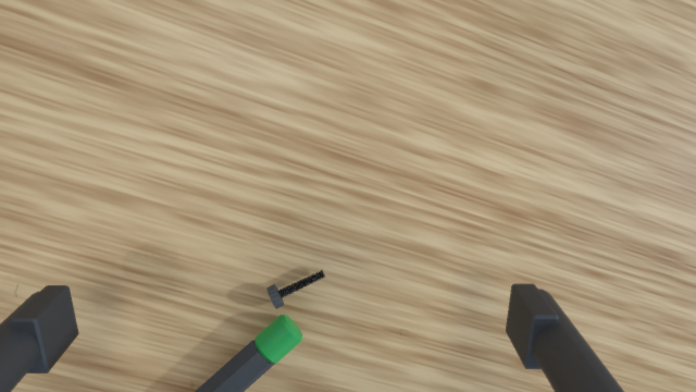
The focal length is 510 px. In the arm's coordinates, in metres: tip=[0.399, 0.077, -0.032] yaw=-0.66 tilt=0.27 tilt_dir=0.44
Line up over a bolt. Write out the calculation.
Bolt: pixel (291, 289)
Where the gripper would land: (288, 267)
Offset right in the picture ≈ 0.001 m
Offset up in the picture ≈ -0.007 m
Picture right, in the arm's axes = (cos(yaw), sin(yaw)) = (cos(-0.66), sin(-0.66)) = (0.790, -0.613)
Picture up, in the arm's axes = (-sin(yaw), cos(yaw)) = (0.613, 0.790)
Move = offset right * picture right + offset up * picture up = 0.001 * (0.790, -0.613) + (-0.007) * (0.613, 0.790) = (-0.004, -0.006) m
Target = tip + move = (0.399, 0.077) + (-0.004, -0.006) = (0.395, 0.071) m
Distance to move = sqrt((-0.004)^2 + (-0.006)^2) = 0.007 m
Lined up already (within 0.02 m)? 0.007 < 0.02, so yes
